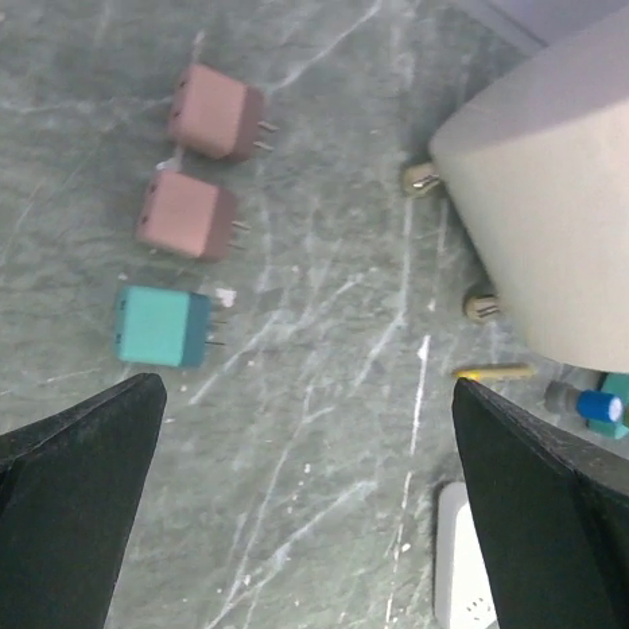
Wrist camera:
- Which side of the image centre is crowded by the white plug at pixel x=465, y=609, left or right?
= right
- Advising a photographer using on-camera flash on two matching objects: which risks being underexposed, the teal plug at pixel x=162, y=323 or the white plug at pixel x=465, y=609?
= the white plug
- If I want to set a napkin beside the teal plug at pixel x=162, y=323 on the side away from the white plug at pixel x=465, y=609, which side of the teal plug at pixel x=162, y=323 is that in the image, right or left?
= left
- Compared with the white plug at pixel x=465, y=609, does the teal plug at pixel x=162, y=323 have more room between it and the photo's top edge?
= no
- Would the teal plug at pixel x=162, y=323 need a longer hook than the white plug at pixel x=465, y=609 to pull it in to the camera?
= no
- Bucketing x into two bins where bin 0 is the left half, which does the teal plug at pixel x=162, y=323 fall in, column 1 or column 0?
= column 0
